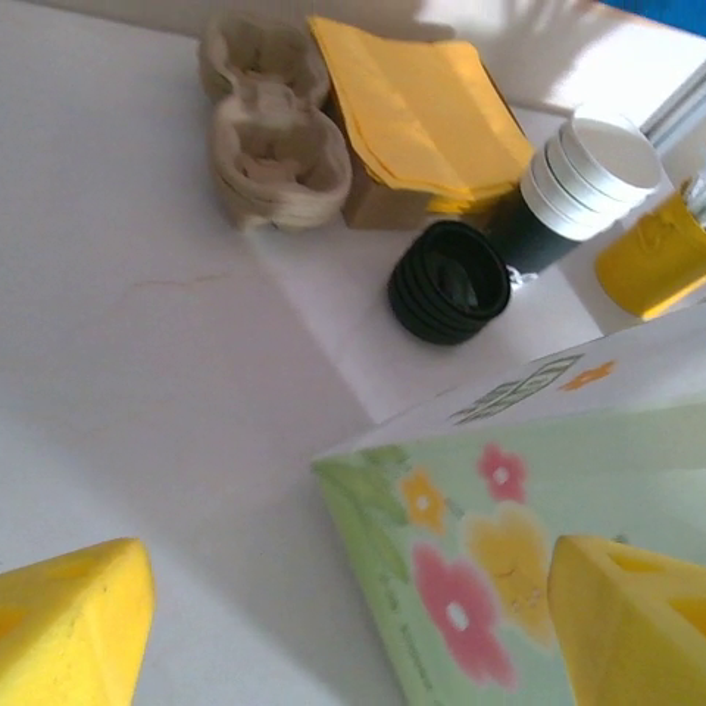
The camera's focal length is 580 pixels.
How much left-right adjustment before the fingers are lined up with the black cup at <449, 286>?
Right: 8.2 centimetres.
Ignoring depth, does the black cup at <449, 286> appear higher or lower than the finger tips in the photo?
Higher.
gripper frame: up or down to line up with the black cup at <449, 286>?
Down.
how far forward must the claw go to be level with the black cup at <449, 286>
Approx. 36.9 centimetres.
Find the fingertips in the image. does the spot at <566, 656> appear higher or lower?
Lower.
